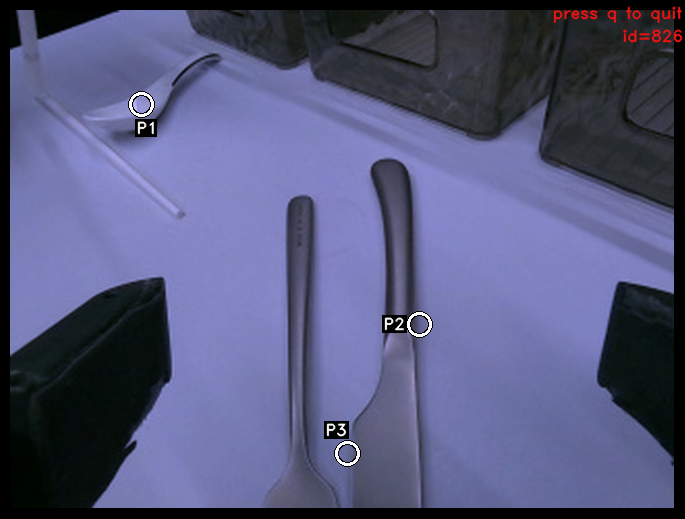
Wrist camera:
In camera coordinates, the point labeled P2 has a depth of 17.2 cm.
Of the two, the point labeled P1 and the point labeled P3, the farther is the point labeled P1.
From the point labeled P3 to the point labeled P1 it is 26.7 cm.
